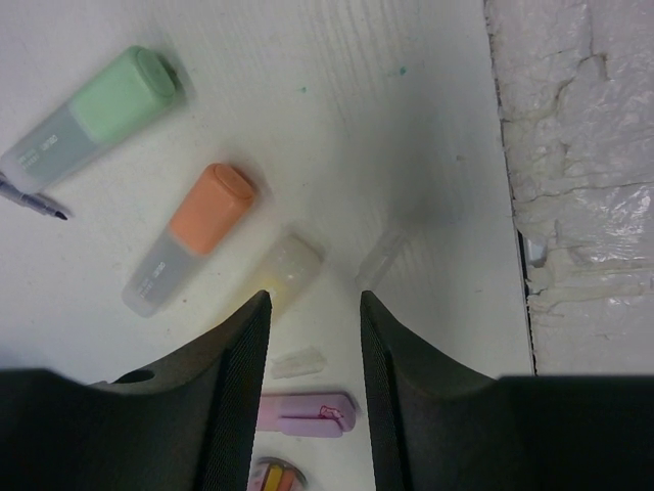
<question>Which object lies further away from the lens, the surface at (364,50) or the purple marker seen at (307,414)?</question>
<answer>The purple marker seen at (307,414).</answer>
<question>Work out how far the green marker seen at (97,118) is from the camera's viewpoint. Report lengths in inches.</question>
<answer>Approx. 6.2 in.</answer>
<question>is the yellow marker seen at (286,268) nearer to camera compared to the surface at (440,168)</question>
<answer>No.</answer>
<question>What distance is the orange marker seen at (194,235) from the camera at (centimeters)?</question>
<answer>Approx. 17.6 cm.</answer>
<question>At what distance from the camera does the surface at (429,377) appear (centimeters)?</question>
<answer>Approx. 7.1 cm.</answer>
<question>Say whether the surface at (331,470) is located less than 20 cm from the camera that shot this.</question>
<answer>No.</answer>
